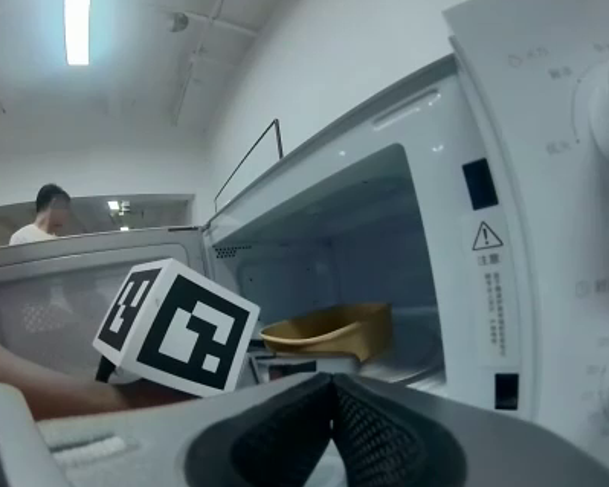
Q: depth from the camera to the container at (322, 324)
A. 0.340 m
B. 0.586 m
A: A. 0.340 m
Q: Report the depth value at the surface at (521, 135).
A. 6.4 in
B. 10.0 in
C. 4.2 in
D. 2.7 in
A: D. 2.7 in
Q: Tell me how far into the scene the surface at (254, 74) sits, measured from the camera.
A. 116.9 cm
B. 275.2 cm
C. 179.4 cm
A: C. 179.4 cm
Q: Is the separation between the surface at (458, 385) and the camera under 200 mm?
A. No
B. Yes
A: B. Yes
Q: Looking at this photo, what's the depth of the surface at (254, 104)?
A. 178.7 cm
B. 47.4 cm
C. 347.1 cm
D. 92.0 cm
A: A. 178.7 cm
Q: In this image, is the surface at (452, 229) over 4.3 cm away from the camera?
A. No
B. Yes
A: B. Yes
